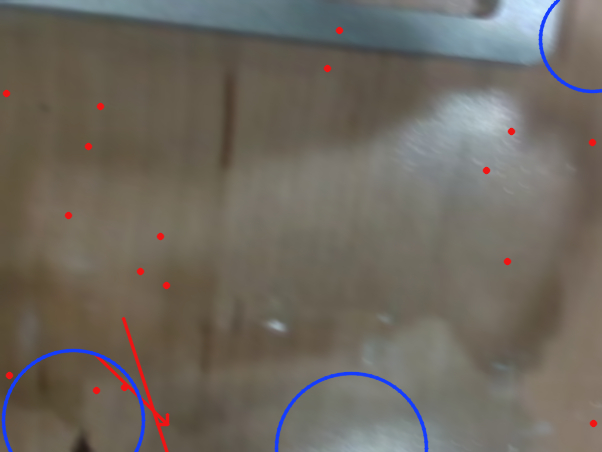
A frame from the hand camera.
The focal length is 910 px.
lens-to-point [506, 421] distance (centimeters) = 17.2
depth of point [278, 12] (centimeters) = 15.1
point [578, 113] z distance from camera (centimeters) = 16.3
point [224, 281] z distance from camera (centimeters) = 16.2
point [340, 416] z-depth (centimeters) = 16.8
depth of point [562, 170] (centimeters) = 16.5
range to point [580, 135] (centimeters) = 16.4
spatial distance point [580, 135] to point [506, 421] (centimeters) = 5.5
